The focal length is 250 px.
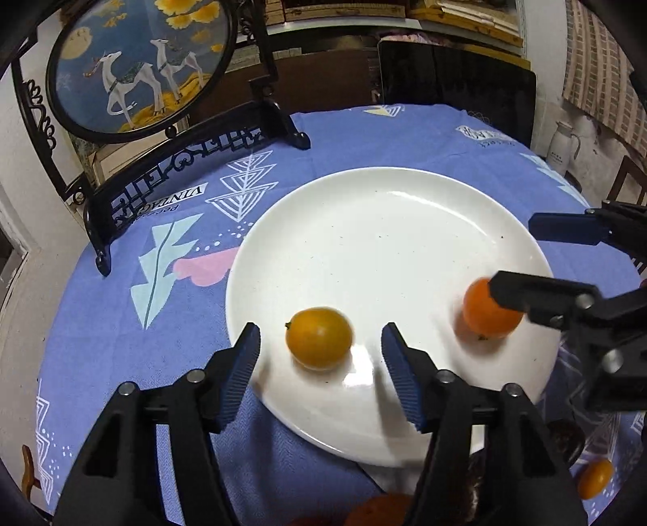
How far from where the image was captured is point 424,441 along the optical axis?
103 millimetres

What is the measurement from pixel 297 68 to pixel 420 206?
97.6cm

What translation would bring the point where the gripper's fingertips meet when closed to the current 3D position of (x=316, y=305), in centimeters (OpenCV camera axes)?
(-0.3, -0.6, 5.2)

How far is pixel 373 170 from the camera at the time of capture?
0.241m

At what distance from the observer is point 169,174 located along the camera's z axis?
1.074ft

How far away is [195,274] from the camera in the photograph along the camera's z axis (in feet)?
0.741

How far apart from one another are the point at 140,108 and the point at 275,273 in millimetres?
324

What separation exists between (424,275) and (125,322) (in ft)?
0.971

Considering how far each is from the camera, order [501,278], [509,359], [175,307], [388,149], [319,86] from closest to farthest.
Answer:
[501,278]
[509,359]
[175,307]
[388,149]
[319,86]

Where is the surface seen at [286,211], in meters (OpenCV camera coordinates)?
(-0.031, -0.049, 0.219)

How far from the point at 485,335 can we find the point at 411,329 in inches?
2.10

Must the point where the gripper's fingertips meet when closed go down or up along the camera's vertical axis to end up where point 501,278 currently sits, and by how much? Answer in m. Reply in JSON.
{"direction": "up", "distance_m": 0.029}

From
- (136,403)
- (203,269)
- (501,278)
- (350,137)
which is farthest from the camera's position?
(350,137)

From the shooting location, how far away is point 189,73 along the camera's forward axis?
24.6 cm

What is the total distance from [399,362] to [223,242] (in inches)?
8.65

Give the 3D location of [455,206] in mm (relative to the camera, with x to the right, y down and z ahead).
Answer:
(135, -60, 218)

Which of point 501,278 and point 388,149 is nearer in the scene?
point 501,278

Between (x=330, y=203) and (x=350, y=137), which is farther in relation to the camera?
(x=350, y=137)

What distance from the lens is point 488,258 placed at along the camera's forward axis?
0.186m

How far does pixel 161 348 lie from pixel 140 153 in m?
1.166

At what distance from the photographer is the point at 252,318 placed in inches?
6.30

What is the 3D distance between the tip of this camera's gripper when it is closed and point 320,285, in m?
0.066

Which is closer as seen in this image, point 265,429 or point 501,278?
point 501,278

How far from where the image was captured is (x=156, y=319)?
0.200 m

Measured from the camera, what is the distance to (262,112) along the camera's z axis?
36.8 centimetres

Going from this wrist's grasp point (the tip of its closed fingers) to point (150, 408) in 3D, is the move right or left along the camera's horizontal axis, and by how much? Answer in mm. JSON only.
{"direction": "left", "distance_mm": 57}

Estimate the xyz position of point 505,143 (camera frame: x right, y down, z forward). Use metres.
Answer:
(0.346, -0.229, 0.327)
